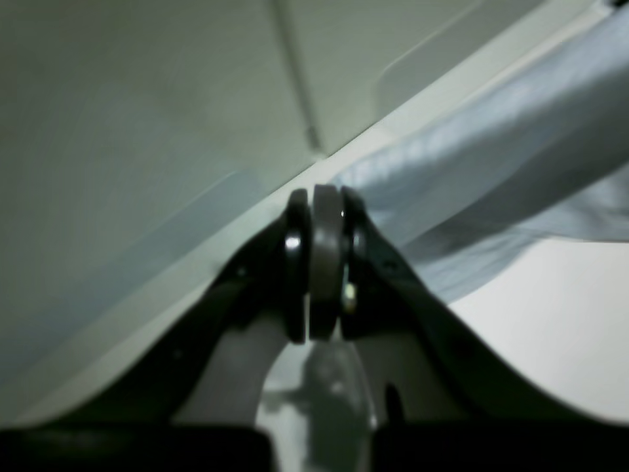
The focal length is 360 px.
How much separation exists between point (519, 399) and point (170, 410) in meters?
0.052

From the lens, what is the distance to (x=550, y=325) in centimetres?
41.1

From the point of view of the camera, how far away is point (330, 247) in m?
0.099

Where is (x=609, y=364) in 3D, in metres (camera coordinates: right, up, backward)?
(0.330, -0.144, -0.388)

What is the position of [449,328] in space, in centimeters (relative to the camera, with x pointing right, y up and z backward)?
(2.6, -1.8, -6.8)

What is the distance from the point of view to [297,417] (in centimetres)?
42.0

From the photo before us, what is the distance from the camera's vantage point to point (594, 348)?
0.396 metres

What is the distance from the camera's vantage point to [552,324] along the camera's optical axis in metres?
0.411

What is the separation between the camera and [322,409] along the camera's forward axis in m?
0.417

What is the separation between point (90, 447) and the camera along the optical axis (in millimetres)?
39

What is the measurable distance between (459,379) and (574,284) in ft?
1.523

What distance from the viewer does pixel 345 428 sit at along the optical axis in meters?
0.406

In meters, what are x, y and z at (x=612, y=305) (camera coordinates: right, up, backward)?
(0.346, -0.081, -0.405)

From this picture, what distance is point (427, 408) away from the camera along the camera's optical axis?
0.210ft
